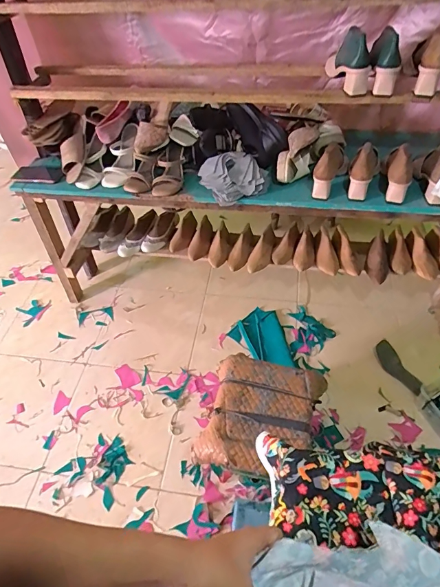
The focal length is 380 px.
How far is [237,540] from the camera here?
0.374 m

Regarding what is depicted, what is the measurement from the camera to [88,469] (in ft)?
4.175

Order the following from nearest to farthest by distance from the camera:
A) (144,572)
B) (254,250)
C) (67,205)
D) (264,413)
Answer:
(144,572) < (264,413) < (67,205) < (254,250)

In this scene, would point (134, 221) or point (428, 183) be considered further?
point (134, 221)

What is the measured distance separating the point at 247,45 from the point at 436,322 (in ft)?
4.066

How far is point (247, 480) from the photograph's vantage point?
1200mm

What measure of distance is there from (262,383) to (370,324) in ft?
2.204

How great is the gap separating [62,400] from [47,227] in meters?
0.664

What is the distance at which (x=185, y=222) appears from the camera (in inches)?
63.20

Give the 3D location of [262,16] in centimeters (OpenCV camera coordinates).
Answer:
(12.7, -83.1, 115.3)

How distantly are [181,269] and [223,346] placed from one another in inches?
18.04

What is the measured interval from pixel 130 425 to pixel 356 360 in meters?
0.877

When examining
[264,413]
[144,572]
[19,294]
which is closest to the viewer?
[144,572]

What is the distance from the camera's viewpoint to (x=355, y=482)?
1.719ft

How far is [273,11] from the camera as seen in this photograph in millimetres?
1140

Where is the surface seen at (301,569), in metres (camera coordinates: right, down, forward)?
(0.082, 0.277, 0.386)

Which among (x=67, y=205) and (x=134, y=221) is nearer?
(x=67, y=205)

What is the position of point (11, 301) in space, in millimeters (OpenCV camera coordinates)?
(-975, 37, 1798)

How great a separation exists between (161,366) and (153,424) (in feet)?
0.782

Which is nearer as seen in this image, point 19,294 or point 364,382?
point 364,382

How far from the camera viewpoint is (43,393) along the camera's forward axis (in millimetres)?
1474

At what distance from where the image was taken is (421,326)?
1.539 m

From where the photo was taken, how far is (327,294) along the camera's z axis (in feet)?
5.556
